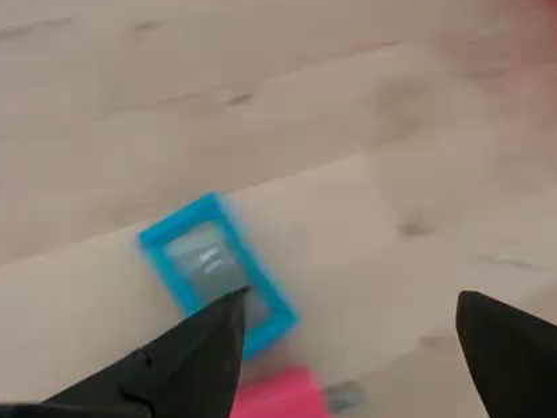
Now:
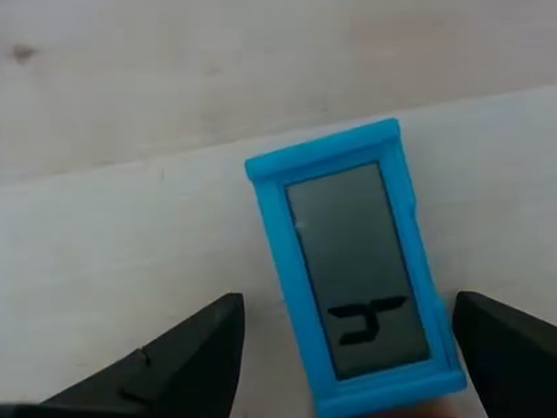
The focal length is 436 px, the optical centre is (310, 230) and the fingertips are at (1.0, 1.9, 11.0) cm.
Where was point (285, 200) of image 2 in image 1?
[165, 254]
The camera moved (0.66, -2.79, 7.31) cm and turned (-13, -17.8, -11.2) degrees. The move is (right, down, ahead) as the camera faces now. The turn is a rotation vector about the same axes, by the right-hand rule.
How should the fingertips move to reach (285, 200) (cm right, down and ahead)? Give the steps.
Same point in image 1: (165, 254)
Lens distortion: small
Without the rotation = (165, 254) rotated by (13, 17.8, 11.2) degrees = (312, 141)
Parallax in y = 141 - 200 = -59 px
Pixels from centre = 141 - 230 = -89 px
Depth = (focal length * move down - pixels from centre * move ahead) / parallax = (436 * (-2.79) - (-89) * 7.31) / (-59) = (-1216.44 - (-650.59)) / (-59) = -565.85 / (-59) = 9.6 cm
Right of the camera = (x - centre x) * depth / focal length = (285 - 310) * 9.6 / 436 = -0.6 cm
Down from the camera = (y - centre y) * depth / focal length = (200 - 230) * 9.6 / 436 = -0.7 cm
Offset = (right, down, depth) - fingertips = (-0.6, -0.7, 9.6) - (1.0, 1.9, 11.0) = (-1.6, -2.6, -1.4) cm
Is that point where the fingertips would close? no
